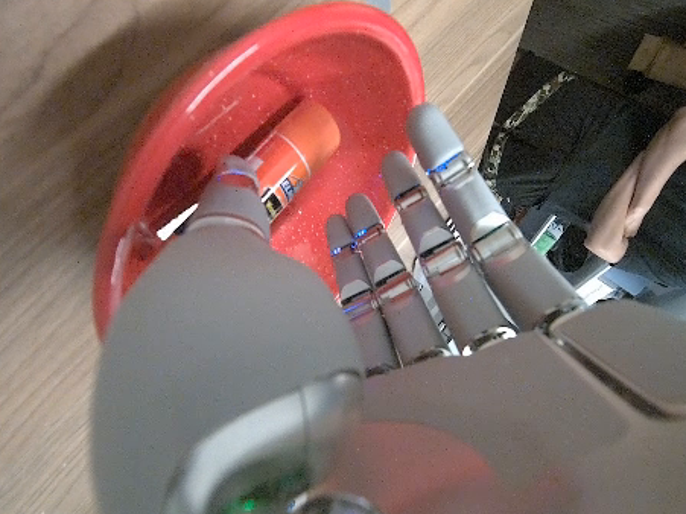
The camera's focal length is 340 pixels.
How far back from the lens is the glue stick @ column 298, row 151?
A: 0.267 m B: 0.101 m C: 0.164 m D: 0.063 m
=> C
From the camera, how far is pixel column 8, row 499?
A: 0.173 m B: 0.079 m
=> A
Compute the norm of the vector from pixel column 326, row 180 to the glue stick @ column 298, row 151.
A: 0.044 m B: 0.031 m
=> A
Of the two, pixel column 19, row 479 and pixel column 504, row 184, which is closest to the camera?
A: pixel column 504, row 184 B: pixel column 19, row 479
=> B
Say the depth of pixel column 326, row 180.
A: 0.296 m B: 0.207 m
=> B
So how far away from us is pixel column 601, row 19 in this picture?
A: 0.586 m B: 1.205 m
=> B
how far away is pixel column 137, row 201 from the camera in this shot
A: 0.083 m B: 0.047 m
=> A
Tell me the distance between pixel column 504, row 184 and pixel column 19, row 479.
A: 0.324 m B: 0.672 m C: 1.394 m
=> C
